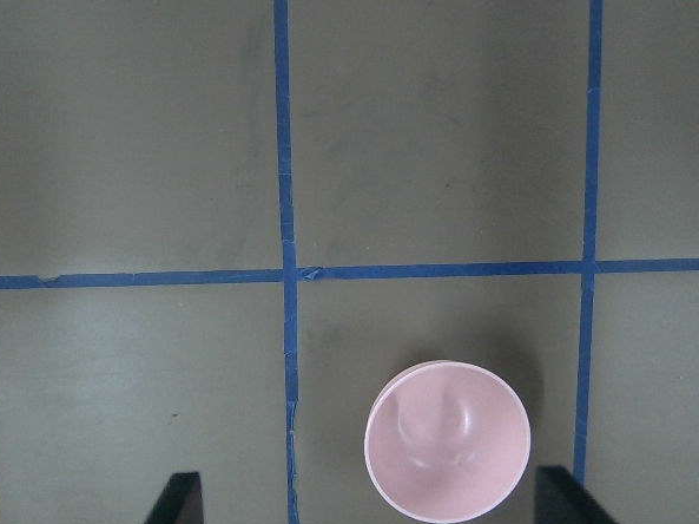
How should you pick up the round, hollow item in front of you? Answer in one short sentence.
Pinch it gently by the rim, with one finger inside and one outside.
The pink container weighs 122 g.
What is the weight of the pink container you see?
122 g
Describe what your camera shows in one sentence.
A pink bowl or cup sits on a grey surface divided by strips of blue tape, with dark gripper fingertips at the bottom edge.
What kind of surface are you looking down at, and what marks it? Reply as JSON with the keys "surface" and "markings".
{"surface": "flat grey surface", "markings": "blue tape lines forming a grid"}
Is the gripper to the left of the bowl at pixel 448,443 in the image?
Yep.
